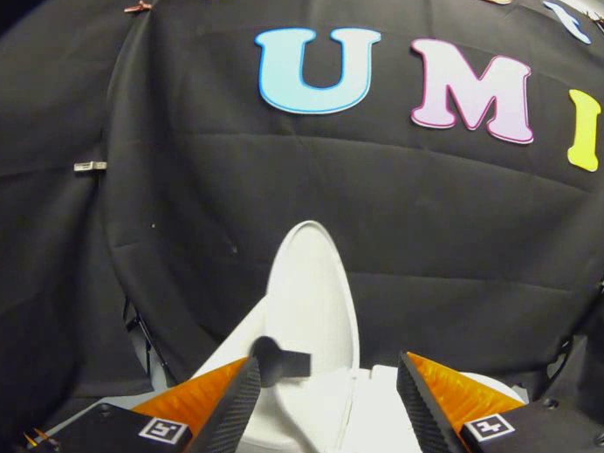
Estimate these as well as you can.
Compute the norm of the vector from point (x=186, y=72) to point (x=445, y=199). [centimetres] Tell me briefly.
Answer:
About 86.2 centimetres apart.
If I'm looking through this camera, how far away is point (x=363, y=47) in centimetres? Answer in a sentence.
Answer:
That's 61.4 centimetres.
Kindly provide the distance between point (x=547, y=156) and point (x=510, y=84). [centimetres] Answer in a sentence.
Answer:
The distance is about 26.8 centimetres.
Estimate how far from the lens point (x=186, y=72) is. [centimetres] Answer in a sentence.
Answer:
That's 69.4 centimetres.
Find the distance between point (x=302, y=125) and point (x=363, y=47). [centimetres] Tell me briefly.
Answer:
Looks like 31.0 centimetres.
Depth to point (x=302, y=125), please. [centimetres] Tell me briefly.
Answer:
About 69.7 centimetres from the camera.
